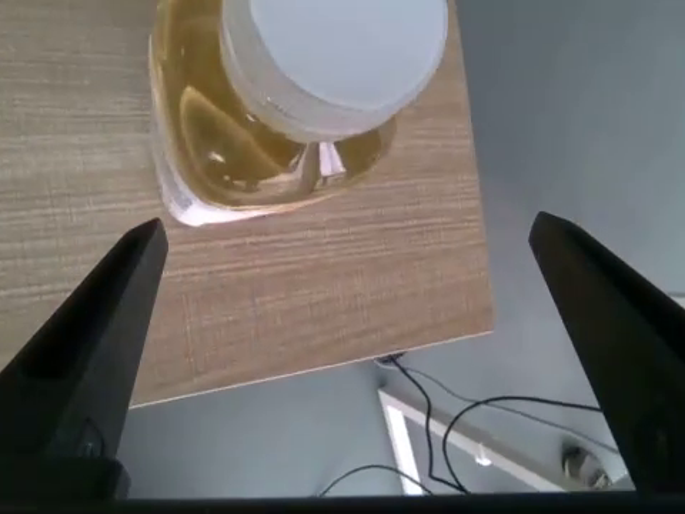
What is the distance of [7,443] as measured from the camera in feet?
0.194

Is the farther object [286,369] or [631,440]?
[286,369]

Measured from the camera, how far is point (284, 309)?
25.8cm

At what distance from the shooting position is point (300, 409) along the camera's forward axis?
1037 mm

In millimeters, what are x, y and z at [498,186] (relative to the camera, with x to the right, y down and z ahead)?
(424, -195, 1303)

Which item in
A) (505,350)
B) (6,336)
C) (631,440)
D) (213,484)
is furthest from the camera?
(505,350)

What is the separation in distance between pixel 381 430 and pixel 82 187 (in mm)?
1016

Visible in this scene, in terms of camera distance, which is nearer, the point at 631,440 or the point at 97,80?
the point at 631,440

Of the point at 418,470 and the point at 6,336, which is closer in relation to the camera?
the point at 6,336

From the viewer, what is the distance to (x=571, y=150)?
1.411 m

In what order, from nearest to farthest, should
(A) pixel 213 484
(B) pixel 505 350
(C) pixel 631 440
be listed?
1. (C) pixel 631 440
2. (A) pixel 213 484
3. (B) pixel 505 350

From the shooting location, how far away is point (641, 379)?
8.4 cm

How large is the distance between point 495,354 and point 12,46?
1.233 metres

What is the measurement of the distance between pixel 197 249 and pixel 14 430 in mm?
186

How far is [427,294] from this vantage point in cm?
29.4

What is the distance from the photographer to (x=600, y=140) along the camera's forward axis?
1.457 metres

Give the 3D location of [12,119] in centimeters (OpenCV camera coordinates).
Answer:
(-16.1, -6.7, 21.3)

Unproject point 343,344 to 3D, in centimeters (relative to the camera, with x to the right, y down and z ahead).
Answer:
(0.0, 5.1, 27.1)

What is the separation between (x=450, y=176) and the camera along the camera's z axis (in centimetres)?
30.5

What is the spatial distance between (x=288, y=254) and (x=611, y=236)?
145.3 cm

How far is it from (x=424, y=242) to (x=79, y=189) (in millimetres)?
198

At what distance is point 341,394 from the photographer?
3.534 ft

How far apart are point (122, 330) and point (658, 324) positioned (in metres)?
0.099
